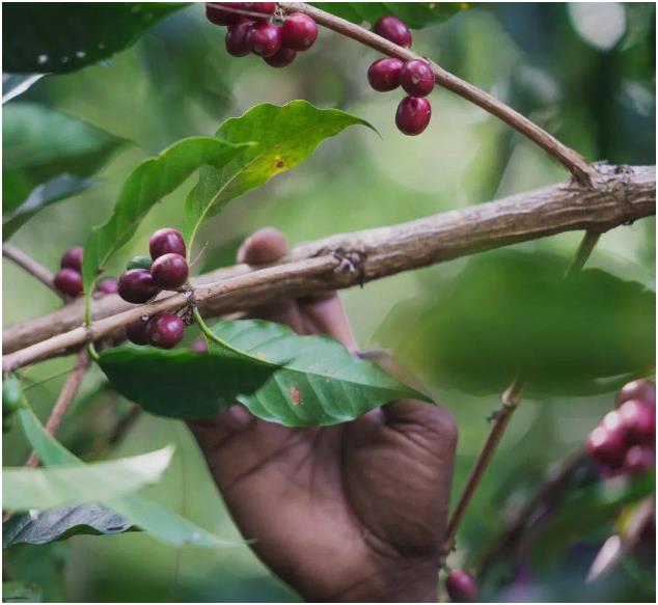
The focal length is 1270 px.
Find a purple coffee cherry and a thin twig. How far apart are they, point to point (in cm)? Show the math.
Purple coffee cherry: pixel (137, 285), depth ≈ 42.1 cm
Thin twig: pixel (64, 400), depth ≈ 51.4 cm
Difference across the image ≈ 6.3 cm
Depth difference = 51.4 - 42.1 = 9.3 cm
Distance = √(difference across the image² + depth difference²) = √(6.3² + 9.3²) = 11.2 cm
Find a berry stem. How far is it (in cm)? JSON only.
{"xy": [505, 412], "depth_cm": 51.2}
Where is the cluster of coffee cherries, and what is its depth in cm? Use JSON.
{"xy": [152, 284], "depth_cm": 42.2}
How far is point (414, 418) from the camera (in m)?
0.56
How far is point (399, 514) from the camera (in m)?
0.56
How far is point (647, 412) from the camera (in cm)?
53.4
